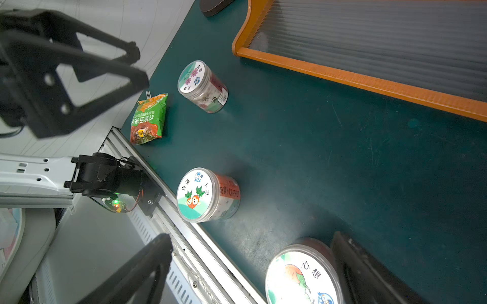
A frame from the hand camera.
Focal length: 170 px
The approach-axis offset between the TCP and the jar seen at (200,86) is 31.8 cm.
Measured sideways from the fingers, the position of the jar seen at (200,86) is 10.8 cm to the left.
